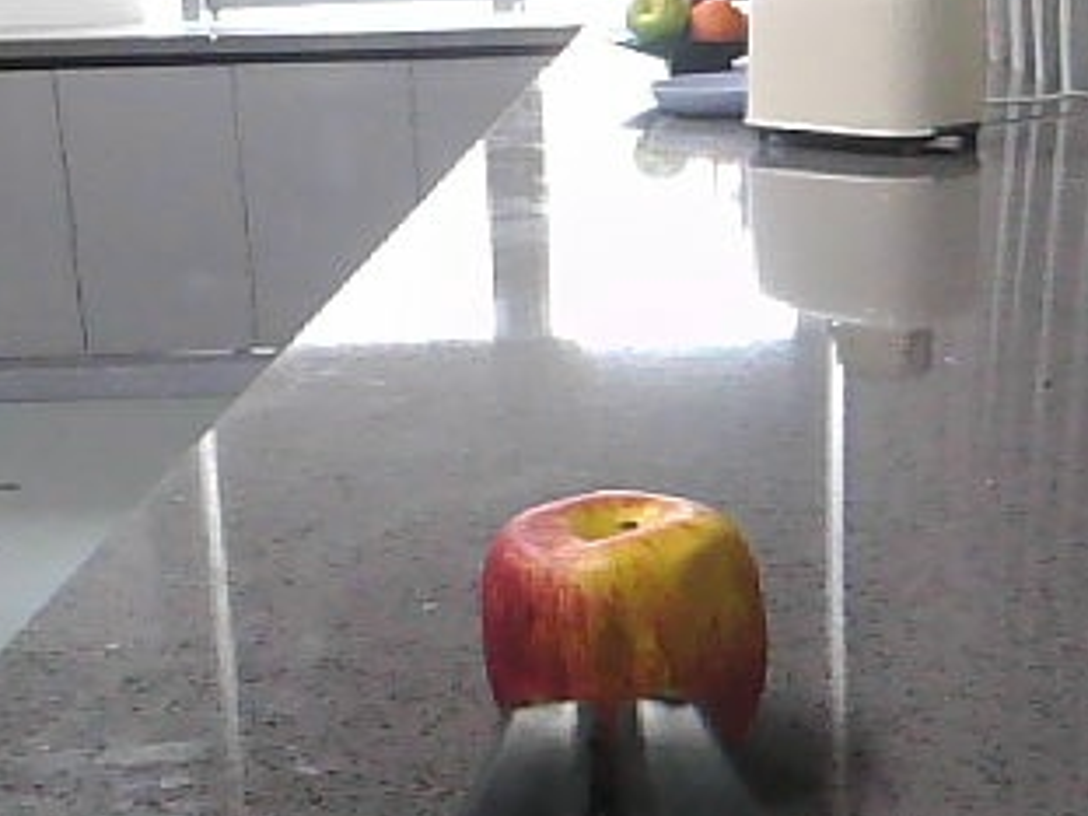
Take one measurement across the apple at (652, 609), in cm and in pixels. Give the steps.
Physical span: about 7.4 cm
Edges: (479, 589), (768, 624)
Apparent span = sqrt((768 - 479)^2 + (624 - 589)^2) = 291 px
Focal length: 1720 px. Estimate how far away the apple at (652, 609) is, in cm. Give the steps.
Distance = focal length * physical span / apparent span = 1720 * 7.4 / 291 = 43.7 cm
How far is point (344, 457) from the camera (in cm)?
75.1
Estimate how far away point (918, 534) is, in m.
0.622
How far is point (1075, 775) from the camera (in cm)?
43.6
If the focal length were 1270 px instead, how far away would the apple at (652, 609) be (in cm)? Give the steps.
Distance = focal length * physical span / apparent span = 1270 * 7.4 / 291 = 32.3 cm
